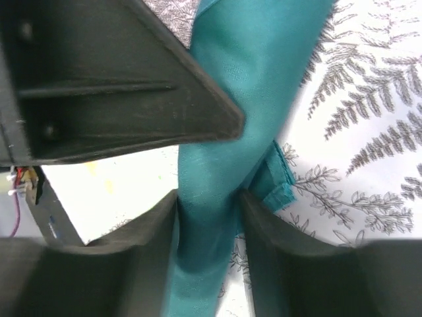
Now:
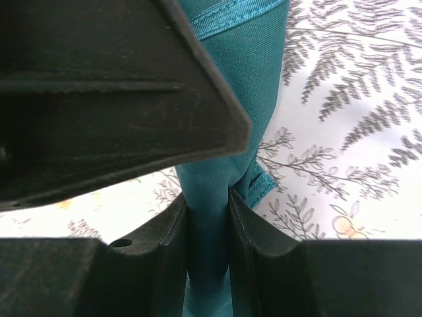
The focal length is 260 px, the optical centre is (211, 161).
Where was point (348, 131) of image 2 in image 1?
[355, 152]
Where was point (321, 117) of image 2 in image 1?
[326, 136]
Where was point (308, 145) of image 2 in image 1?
[312, 164]
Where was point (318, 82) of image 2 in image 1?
[324, 97]
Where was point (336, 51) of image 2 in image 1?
[345, 64]
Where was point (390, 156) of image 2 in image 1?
[402, 186]
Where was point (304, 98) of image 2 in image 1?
[309, 114]
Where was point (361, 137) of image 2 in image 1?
[368, 160]
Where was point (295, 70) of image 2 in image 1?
[301, 85]
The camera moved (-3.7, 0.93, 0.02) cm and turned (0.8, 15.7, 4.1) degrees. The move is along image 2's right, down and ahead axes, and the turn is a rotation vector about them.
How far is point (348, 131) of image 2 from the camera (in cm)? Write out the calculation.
Match in image 1: (355, 152)
Lens distortion: small
Without the rotation = (355, 152) rotated by (-0.8, -15.7, -4.1) degrees = (272, 150)
Disparity in x = 272 - 348 = -76 px
Pixels from centre = 272 - 211 = 61 px
Depth = (focal length · move right - pixels from centre · move ahead) / disparity = (260 · (-3.7) - 61 · 0.02) / (-76) = (-962 - 1.22) / (-76) = -963.22 / (-76) = 12.7 cm
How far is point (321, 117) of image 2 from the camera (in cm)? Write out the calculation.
Match in image 1: (326, 136)
Lens distortion: small
Without the rotation = (326, 136) rotated by (-0.8, -15.7, -4.1) degrees = (247, 136)
Disparity in x = 247 - 321 = -74 px
Pixels from centre = 247 - 211 = 36 px
Depth = (focal length · move right - pixels from centre · move ahead) / disparity = (260 · (-3.7) - 36 · 0.02) / (-74) = (-962 - 0.72) / (-74) = -962.72 / (-74) = 13.0 cm
